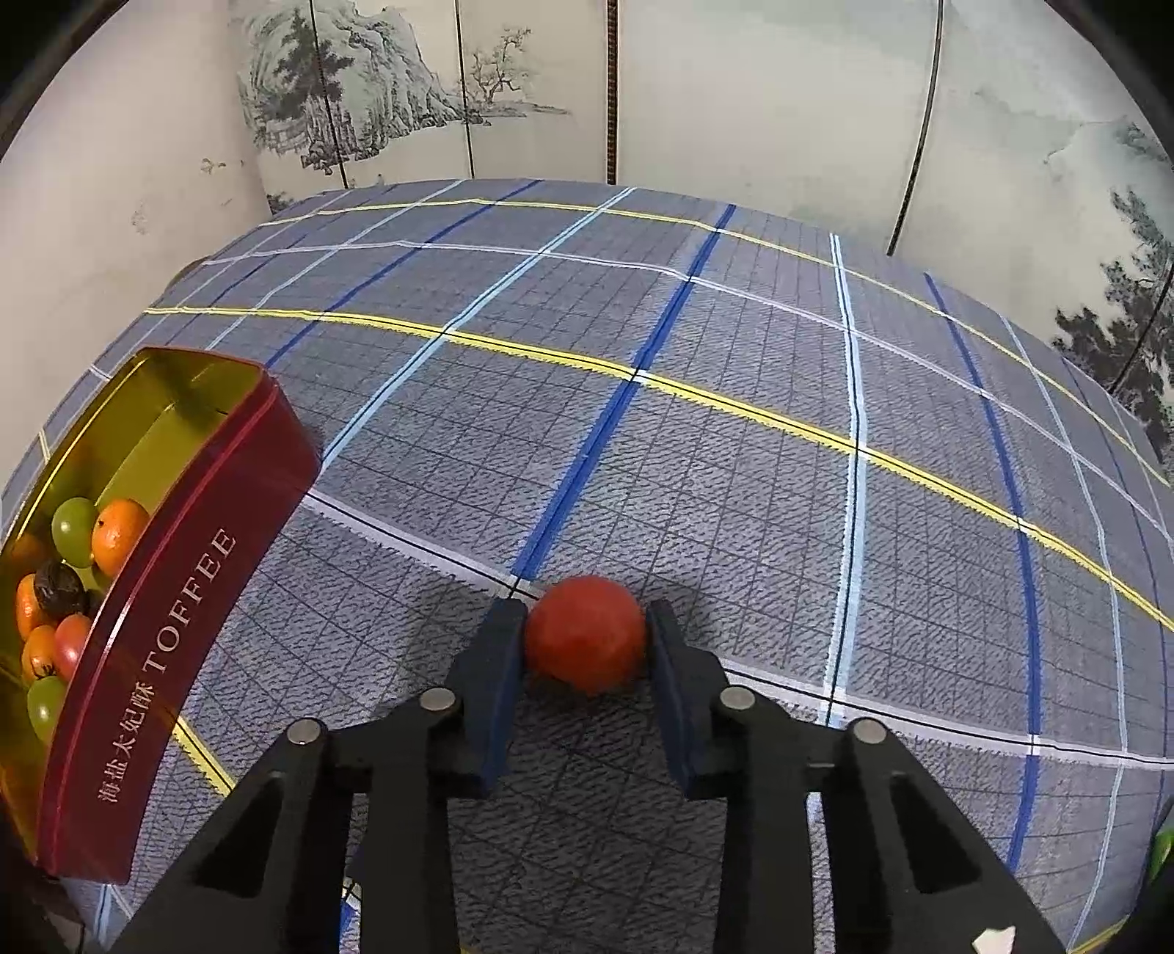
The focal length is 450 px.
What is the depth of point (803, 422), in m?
0.18
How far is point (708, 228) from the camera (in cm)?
30.8
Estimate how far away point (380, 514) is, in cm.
15.1
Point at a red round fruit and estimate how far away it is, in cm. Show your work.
Pixel: (585, 630)
Opposite edges: (534, 608), (643, 656)
Size in pixels = √((643 − 534)² + (656 − 608)²) = 119 px
Real size ≈ 2.9 cm
Distance from the camera = focal length × real size ÷ size in pixels = 450 × 2.9 ÷ 119 = 11.0 cm
